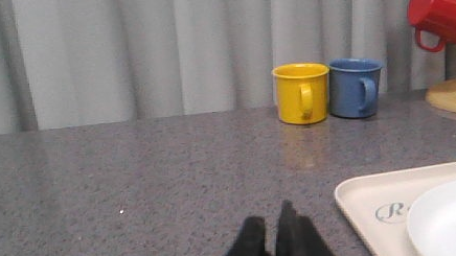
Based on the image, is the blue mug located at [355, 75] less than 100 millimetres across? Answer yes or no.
yes
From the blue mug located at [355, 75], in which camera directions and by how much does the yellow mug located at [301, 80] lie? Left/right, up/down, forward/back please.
70 millimetres to the left, 8 millimetres down and 15 millimetres back
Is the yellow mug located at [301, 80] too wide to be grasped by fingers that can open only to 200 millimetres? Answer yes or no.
no
